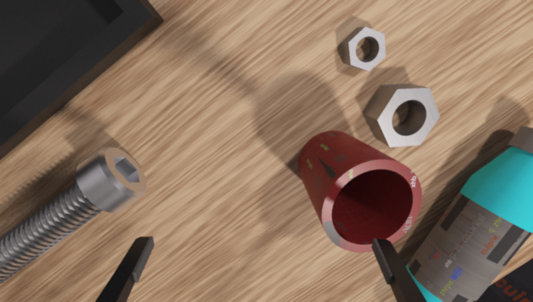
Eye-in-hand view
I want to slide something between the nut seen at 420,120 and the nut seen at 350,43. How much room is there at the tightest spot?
1.5 centimetres

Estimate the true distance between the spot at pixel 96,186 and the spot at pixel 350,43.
13.9 centimetres

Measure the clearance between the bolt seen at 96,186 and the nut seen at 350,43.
12.4 centimetres

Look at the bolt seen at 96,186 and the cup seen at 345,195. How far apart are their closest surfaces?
8.3 centimetres

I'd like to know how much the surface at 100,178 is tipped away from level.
23°

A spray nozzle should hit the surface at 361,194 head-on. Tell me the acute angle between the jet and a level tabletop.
4°

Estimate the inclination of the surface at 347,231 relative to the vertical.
3°

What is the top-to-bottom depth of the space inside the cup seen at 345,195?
5.3 centimetres

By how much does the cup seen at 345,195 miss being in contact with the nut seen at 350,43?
3.6 centimetres

